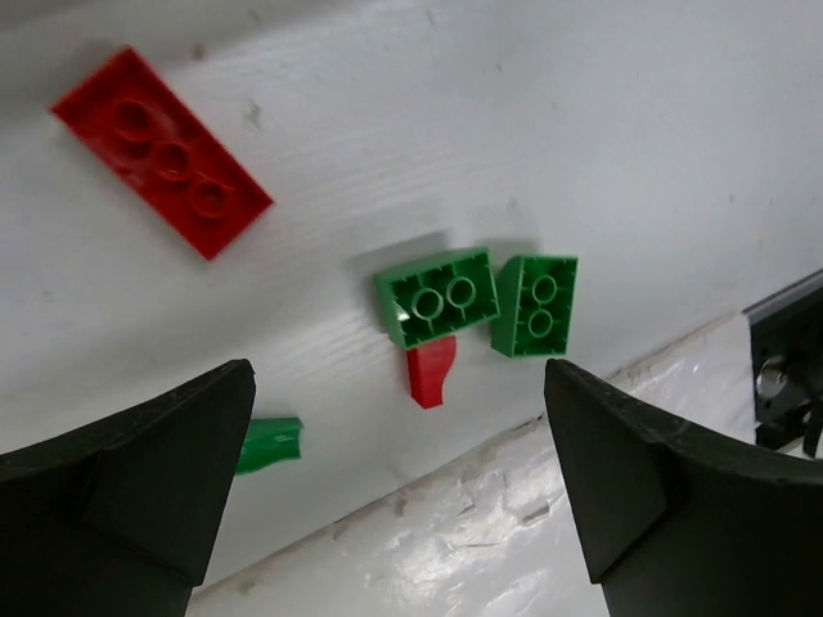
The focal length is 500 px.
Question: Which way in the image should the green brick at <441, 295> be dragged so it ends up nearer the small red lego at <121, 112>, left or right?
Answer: left

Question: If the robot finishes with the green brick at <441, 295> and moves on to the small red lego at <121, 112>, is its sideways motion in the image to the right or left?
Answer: left

